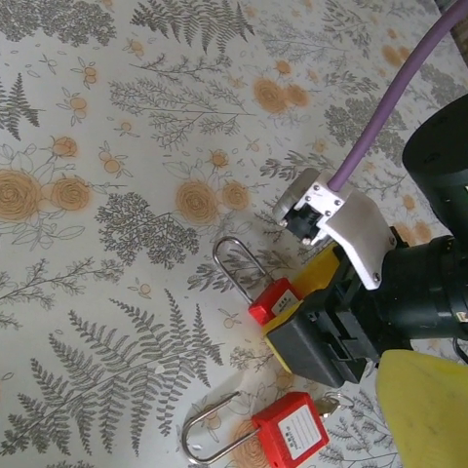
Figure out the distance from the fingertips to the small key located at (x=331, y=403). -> Distance is 27.1 centimeters.
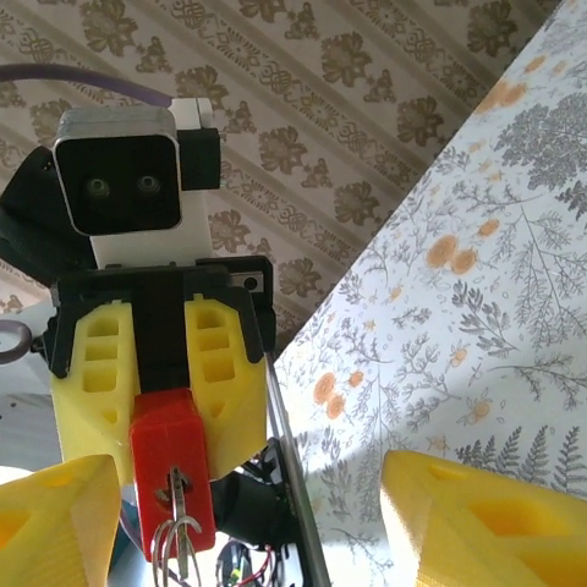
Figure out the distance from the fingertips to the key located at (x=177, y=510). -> Distance is 4.5 centimeters.
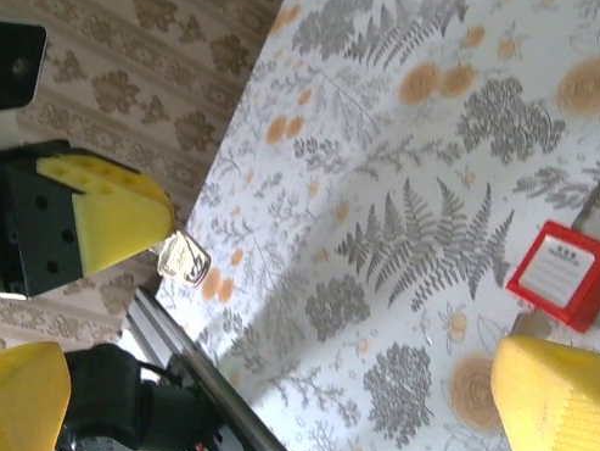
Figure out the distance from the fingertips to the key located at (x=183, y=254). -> Distance is 12.2 centimeters.
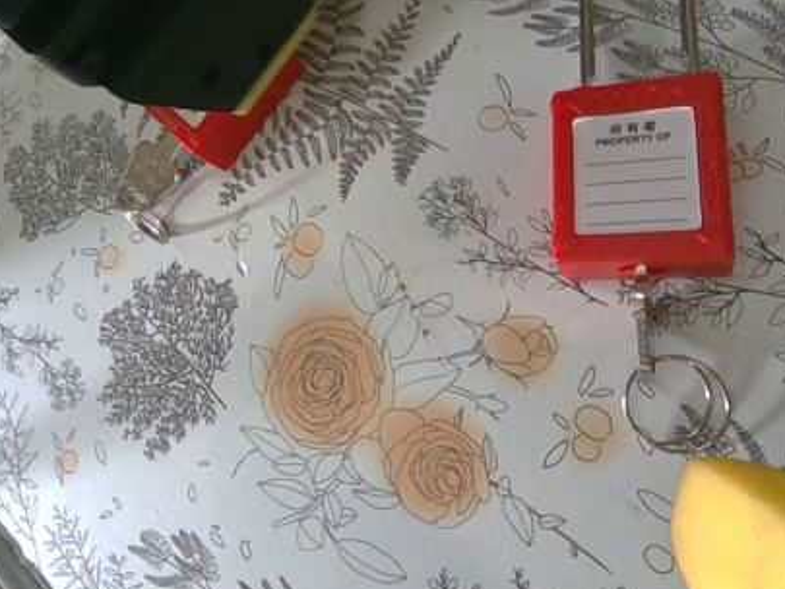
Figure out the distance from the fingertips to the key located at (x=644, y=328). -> Distance is 12.2 centimeters.
